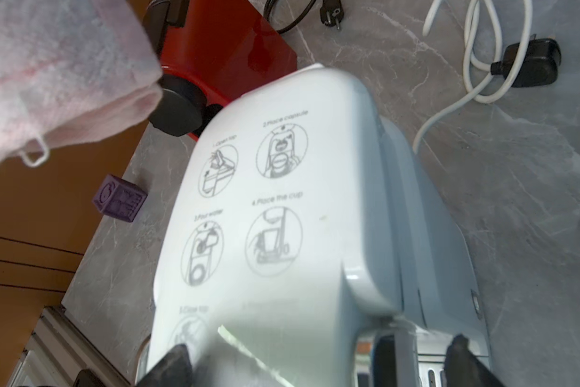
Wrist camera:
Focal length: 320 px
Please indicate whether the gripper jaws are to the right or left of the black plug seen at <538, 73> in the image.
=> left
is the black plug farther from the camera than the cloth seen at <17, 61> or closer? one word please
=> farther
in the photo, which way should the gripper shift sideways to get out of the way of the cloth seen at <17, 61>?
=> right
